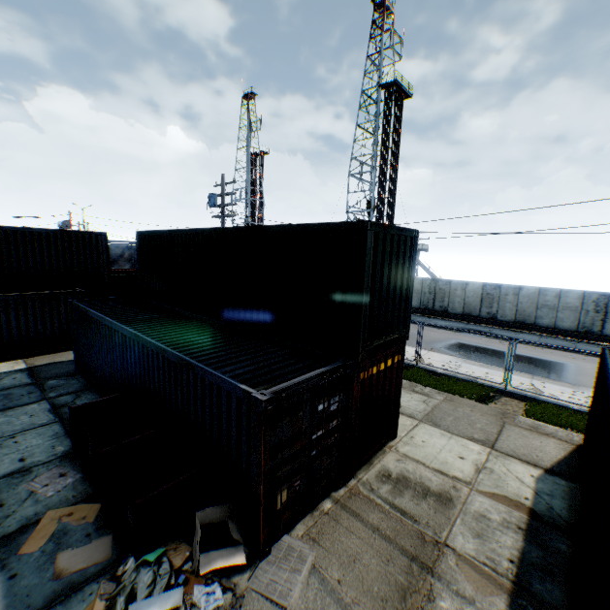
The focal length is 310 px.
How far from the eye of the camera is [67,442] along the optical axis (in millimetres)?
8431

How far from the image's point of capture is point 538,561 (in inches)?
218

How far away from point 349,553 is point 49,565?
5.09 m

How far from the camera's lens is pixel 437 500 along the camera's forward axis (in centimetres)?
686

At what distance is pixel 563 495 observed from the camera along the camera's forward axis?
7154mm

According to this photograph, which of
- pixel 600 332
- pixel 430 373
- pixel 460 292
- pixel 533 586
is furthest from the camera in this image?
pixel 460 292

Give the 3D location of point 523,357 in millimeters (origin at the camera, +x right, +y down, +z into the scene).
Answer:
(12544, 3012, 17829)

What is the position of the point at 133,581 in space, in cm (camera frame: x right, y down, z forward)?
(-277, 445, 500)

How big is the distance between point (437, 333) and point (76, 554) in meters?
22.3

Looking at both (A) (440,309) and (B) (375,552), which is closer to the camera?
(B) (375,552)

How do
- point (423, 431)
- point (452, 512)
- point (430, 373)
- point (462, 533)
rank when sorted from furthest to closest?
point (430, 373) → point (423, 431) → point (452, 512) → point (462, 533)

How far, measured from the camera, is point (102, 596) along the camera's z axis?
4766 mm

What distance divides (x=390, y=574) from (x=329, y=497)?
1.86 m

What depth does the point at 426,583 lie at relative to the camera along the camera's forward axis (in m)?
5.12

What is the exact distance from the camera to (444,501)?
22.4ft

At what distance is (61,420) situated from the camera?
374 inches

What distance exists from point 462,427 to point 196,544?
8.26m

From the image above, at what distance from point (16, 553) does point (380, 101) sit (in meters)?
48.7

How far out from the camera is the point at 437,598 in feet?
16.1

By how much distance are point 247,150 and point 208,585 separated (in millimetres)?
71614

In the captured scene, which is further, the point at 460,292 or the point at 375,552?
the point at 460,292

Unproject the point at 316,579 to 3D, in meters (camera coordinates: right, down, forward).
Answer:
(0.19, 4.53, 5.12)

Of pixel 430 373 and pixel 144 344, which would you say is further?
pixel 430 373
